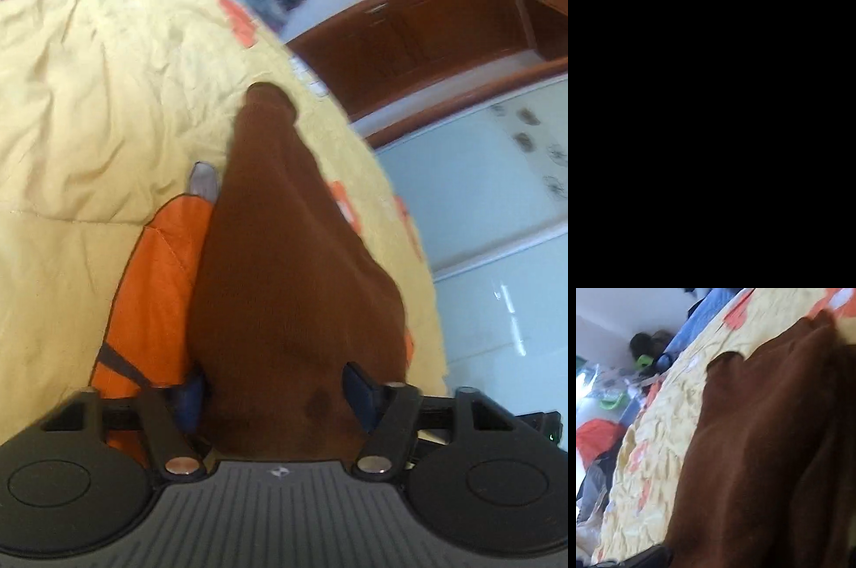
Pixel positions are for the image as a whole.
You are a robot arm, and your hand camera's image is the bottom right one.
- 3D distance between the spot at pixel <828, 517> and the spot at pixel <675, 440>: 39.0 centimetres
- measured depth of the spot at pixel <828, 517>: 12.9 centimetres
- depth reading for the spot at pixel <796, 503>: 13.5 centimetres
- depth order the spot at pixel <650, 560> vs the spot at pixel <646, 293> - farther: the spot at pixel <646, 293>
